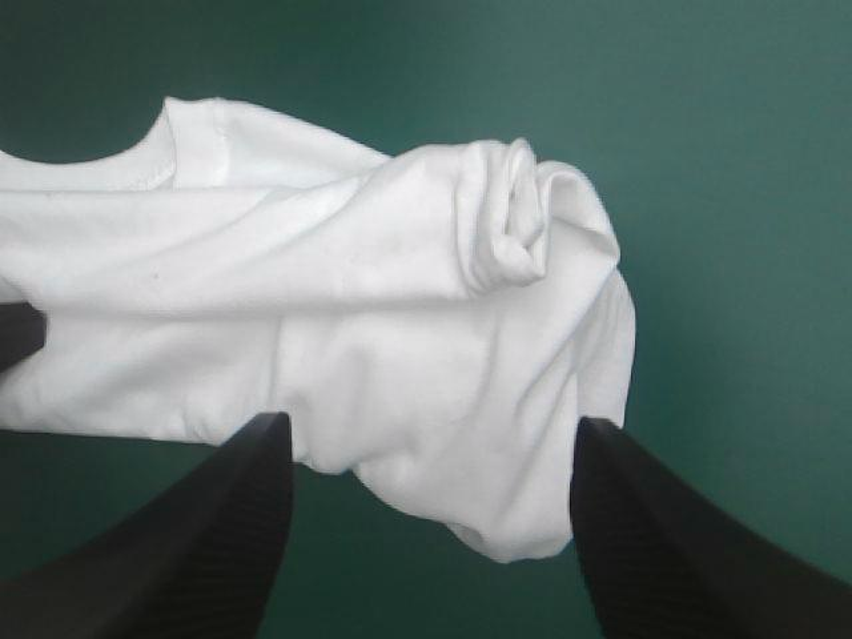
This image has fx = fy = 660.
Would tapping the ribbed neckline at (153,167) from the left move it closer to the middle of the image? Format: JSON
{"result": "yes"}
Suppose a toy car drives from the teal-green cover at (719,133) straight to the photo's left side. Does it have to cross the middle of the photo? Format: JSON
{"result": "yes"}
